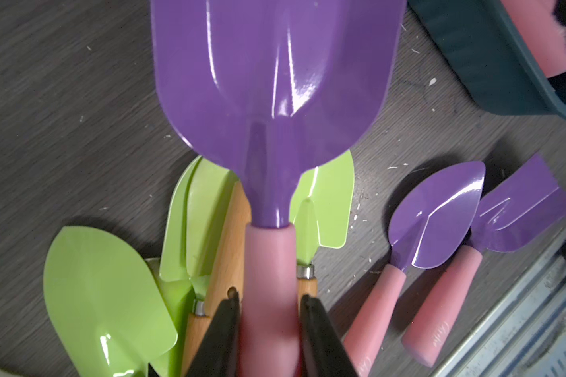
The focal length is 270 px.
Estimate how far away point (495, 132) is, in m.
0.250
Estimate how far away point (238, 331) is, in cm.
8.1
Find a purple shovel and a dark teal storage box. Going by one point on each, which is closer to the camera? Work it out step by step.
Purple shovel: pixel (526, 204), depth ≈ 24.4 cm
Dark teal storage box: pixel (455, 3), depth ≈ 18.1 cm
Comparison: 18.1 < 24.4
Closer to the camera: dark teal storage box
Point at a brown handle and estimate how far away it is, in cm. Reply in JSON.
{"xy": [198, 323], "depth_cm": 17.1}
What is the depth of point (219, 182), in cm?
18.1
